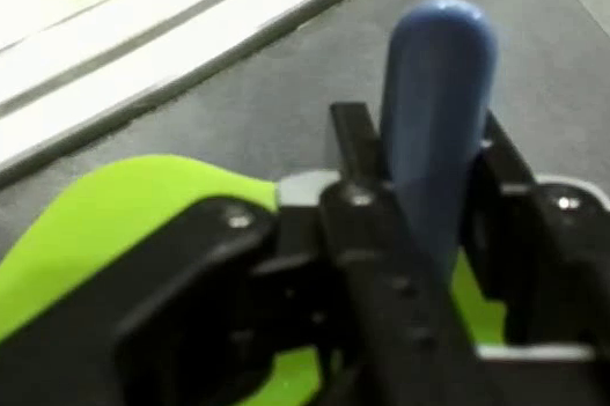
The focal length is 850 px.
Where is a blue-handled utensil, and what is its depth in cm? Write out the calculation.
Position in the image: (436, 101)
Edge pixels: (380, 127), (483, 141)
Size in pixels = √((483 − 380)² + (141 − 127)²) = 104 px
Physical size ≈ 1.8 cm
Depth = focal length × physical size ÷ size in pixels = 850 × 1.8 ÷ 104 = 14.7 cm
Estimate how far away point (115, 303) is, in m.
0.10
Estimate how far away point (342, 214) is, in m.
0.12
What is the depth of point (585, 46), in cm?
32.8
